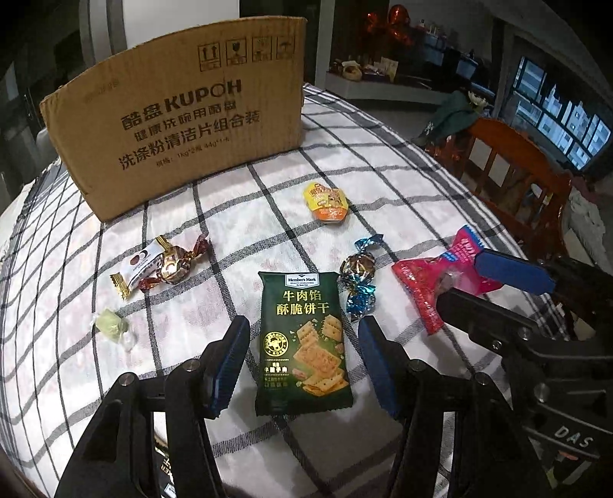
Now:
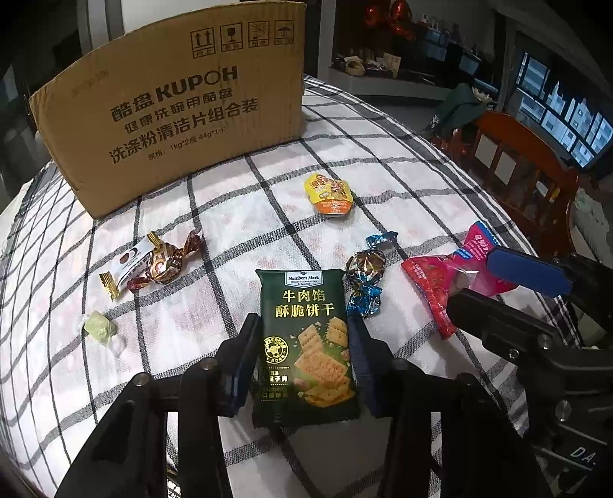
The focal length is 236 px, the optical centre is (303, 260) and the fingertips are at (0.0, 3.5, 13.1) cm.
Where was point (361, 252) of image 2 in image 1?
[352, 255]
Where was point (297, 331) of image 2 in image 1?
[295, 327]
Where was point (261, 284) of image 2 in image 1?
[263, 285]
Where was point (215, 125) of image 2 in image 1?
[220, 135]
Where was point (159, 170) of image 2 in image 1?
[166, 176]
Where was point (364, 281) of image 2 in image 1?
[358, 282]
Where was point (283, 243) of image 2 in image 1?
[284, 247]
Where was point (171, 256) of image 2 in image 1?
[181, 258]
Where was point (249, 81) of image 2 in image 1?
[252, 94]
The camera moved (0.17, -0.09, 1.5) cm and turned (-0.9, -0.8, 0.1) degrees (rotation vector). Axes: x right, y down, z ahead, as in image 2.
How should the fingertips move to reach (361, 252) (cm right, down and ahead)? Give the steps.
Same point in image 1: (352, 255)
Lens distortion: small
Without the rotation = (352, 255) rotated by (0.9, 0.8, -0.1) degrees = (355, 251)
Parallax in x = 355 - 361 = -6 px, too small to triangulate
Estimated depth ≈ 14.0 cm
Right of the camera = (x - centre x) × depth / focal length = (361 - 303) × 14.0 / 236 = 3.4 cm
Down from the camera = (y - centre y) × depth / focal length = (252 - 260) × 14.0 / 236 = -0.5 cm
From the fingertips = (right, down, depth) - fingertips = (3.4, -0.5, 14.0) - (0.0, 3.5, 13.1) = (3.4, -4.0, 0.9) cm
Between the fingers? no
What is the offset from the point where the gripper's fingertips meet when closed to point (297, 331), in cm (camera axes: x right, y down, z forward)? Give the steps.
Same point in image 1: (295, 327)
Lens distortion: small
Without the rotation = (295, 327) rotated by (0.9, 0.8, -0.1) degrees = (298, 323)
Parallax in y = 323 - 331 = -8 px, too small to triangulate
Estimated depth ≈ 11.4 cm
Right of the camera = (x - centre x) × depth / focal length = (297 - 303) × 11.4 / 236 = -0.3 cm
Down from the camera = (y - centre y) × depth / focal length = (331 - 260) × 11.4 / 236 = 3.4 cm
From the fingertips = (right, down, depth) - fingertips = (-0.3, 3.4, 11.4) - (0.0, 3.5, 13.1) = (-0.3, -0.1, -1.7) cm
Between the fingers? yes
